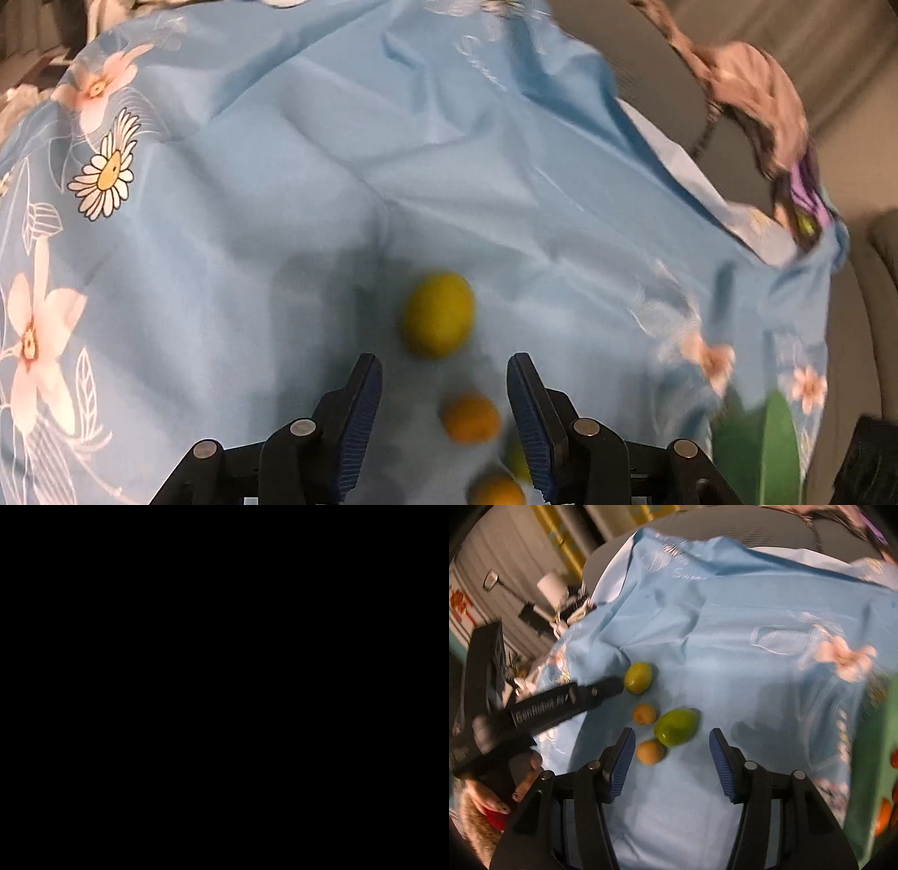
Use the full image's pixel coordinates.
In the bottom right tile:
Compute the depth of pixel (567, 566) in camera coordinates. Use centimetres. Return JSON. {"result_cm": 76.2}
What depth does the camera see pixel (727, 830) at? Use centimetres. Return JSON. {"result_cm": 10.7}
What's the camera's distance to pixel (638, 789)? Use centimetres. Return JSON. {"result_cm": 15.7}
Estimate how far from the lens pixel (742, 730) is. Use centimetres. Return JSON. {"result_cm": 15.6}
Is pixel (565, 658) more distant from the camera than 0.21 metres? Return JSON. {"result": true}
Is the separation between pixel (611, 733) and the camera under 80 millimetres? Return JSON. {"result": false}
